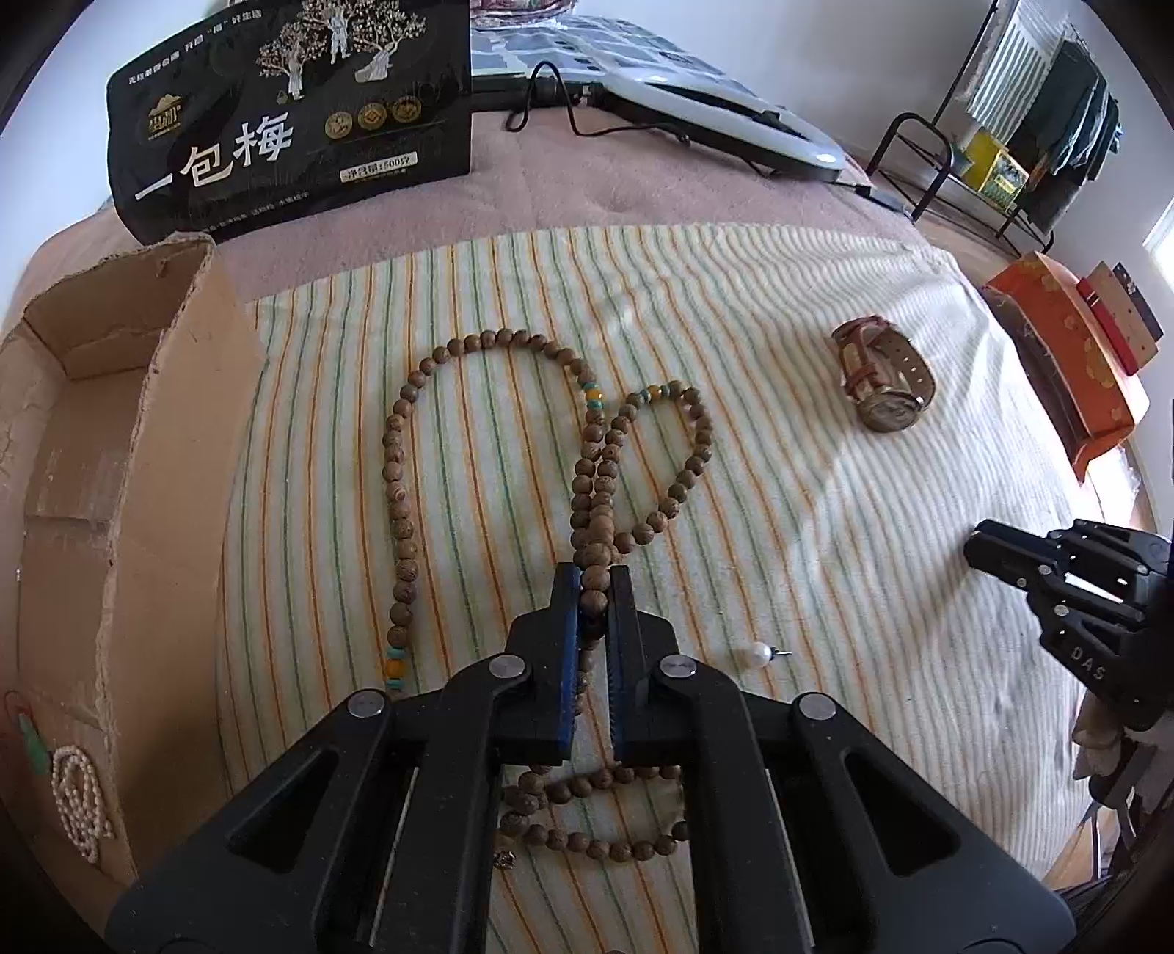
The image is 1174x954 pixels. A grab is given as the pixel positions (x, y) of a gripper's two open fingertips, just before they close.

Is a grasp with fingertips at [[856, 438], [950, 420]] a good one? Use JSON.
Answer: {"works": false, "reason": "slips"}

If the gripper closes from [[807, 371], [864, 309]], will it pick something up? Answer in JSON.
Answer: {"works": false, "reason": "slips"}

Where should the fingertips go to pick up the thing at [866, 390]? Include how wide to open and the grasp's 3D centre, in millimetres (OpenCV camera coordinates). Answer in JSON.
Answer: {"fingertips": [[828, 315], [929, 434]], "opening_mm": 81, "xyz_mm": [148, -46, 192]}

